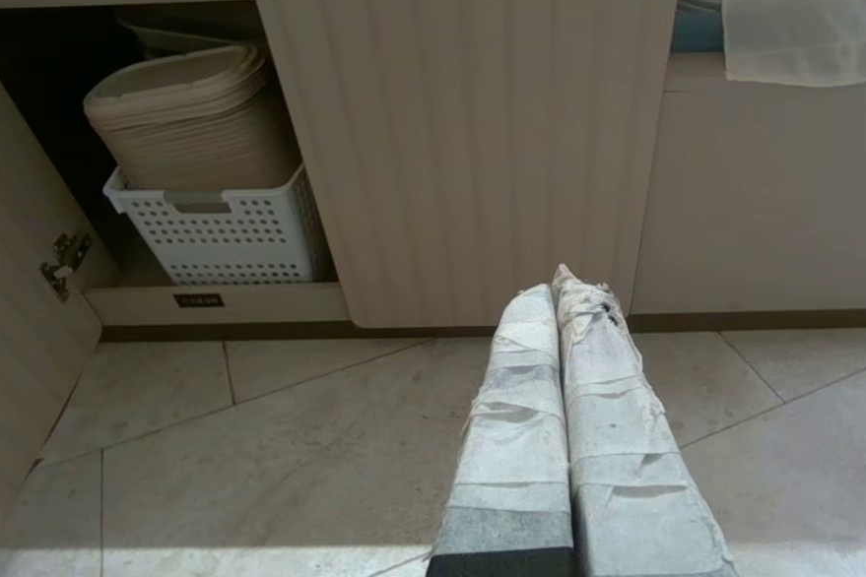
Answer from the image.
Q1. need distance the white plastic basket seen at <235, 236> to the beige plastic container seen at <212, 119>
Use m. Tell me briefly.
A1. Straight line: 0.165 meters.

